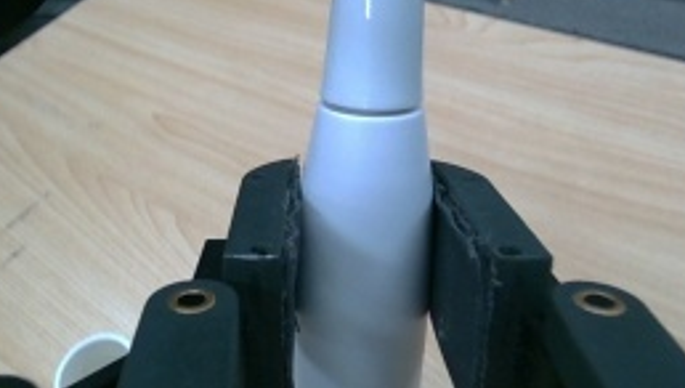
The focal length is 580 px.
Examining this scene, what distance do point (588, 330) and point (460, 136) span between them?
0.269 metres

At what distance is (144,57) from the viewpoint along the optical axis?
15.82 inches

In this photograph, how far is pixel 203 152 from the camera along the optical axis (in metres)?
0.336

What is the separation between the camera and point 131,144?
34.6 cm

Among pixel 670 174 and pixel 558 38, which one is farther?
pixel 558 38

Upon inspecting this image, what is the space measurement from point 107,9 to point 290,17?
0.508 ft

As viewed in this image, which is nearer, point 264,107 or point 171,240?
point 171,240

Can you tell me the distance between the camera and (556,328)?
6.9cm

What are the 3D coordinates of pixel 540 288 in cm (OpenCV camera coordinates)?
(2.5, 1.2, 7.4)

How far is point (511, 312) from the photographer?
0.245ft

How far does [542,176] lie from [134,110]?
25.1 cm

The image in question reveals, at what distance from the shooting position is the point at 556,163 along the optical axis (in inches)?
12.20

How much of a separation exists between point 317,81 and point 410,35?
28.8 cm

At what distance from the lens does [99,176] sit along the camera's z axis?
33.1 centimetres

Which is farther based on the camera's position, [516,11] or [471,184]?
[516,11]

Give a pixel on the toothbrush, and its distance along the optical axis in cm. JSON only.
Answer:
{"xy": [367, 184], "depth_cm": 8.7}

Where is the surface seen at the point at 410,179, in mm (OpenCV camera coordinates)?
(10, -2, 89)

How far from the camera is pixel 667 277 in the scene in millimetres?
263
